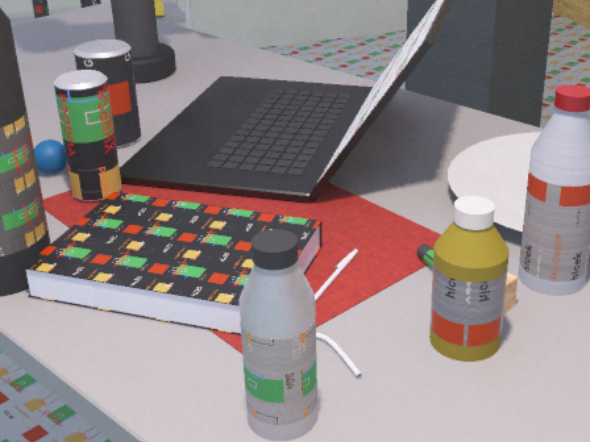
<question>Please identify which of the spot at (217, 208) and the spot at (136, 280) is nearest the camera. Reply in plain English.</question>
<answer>Closer: the spot at (136, 280)</answer>
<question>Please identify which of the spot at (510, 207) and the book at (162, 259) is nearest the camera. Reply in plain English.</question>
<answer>Closer: the book at (162, 259)</answer>
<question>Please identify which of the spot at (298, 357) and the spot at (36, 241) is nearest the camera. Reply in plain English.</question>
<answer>Closer: the spot at (298, 357)</answer>
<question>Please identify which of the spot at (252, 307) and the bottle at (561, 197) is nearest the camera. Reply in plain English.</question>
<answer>Closer: the spot at (252, 307)</answer>
